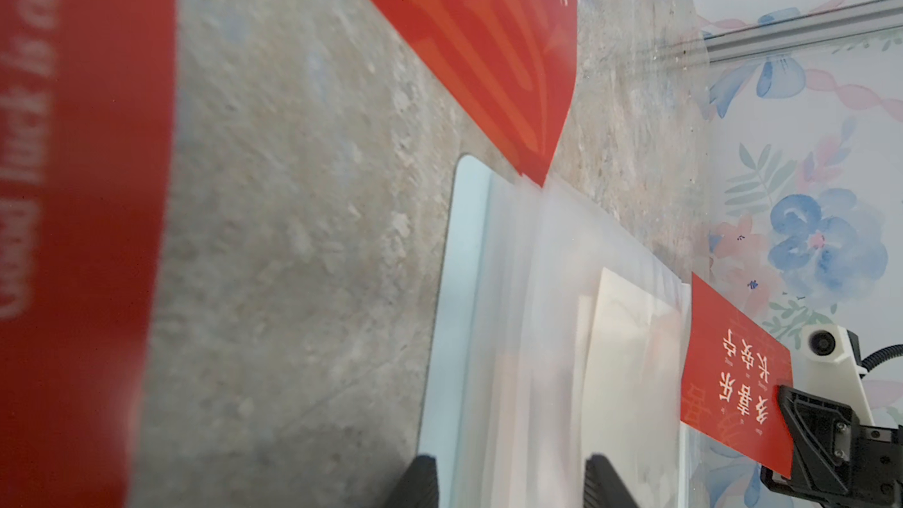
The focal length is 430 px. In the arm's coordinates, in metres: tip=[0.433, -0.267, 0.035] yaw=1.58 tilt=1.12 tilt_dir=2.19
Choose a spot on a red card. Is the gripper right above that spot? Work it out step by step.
Red card: at (736, 368)
Where the gripper would land: (452, 454)
Gap right in the image ≈ 0.262 m
Gap up in the image ≈ -0.028 m, ignoring height (the point only appears above the landing spot because of the viewpoint)
Image right, in the arm's axes = (cos(yaw), sin(yaw)) = (cos(1.58), sin(1.58)) = (-0.009, 1.000)
Image up, in the arm's axes = (-sin(yaw), cos(yaw)) = (-1.000, -0.009)
Move = gap right · image right + gap up · image up = 0.262 · (-0.009, 1.000) + (-0.028) · (-1.000, -0.009) = (0.026, 0.262) m
New position = tip + move = (0.433, -0.267) + (0.026, 0.262) = (0.459, -0.005) m
Length of the move = √(0.026² + 0.262²) = 0.263 m
Lined up (within 0.02 m)? 0.263 ≥ 0.02, so no
